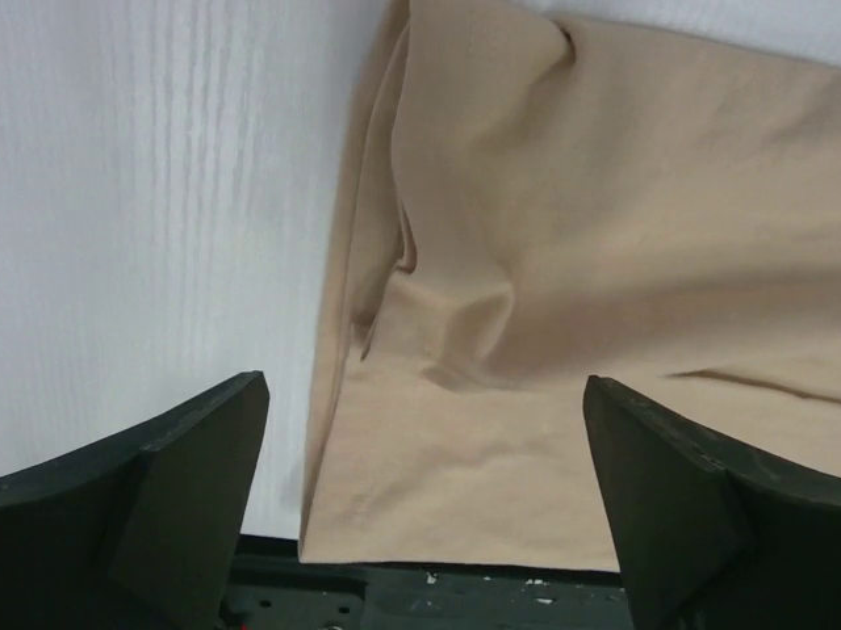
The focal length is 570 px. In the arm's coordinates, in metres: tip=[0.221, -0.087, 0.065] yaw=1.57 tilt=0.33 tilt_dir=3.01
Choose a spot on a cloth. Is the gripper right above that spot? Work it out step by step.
Cloth: pixel (676, 213)
Spot straight below the gripper: (415, 283)
Error right in the picture ≈ 0.086 m
Error up in the picture ≈ 0.026 m
Picture right, in the arm's axes = (cos(yaw), sin(yaw)) = (cos(1.57), sin(1.57)) = (0.001, 1.000)
Picture up, in the arm's axes = (-sin(yaw), cos(yaw)) = (-1.000, 0.001)
Move = error right × picture right + error up × picture up = 0.086 × (0.001, 1.000) + 0.026 × (-1.000, 0.001) = (-0.026, 0.086) m
Target = tip + move = (0.221, -0.087) + (-0.026, 0.086) = (0.195, -0.001) m
Length of the move = √((-0.026)² + 0.086²) = 0.090 m
Lined up (within 0.02 m)? 0.090 ≥ 0.02, so no
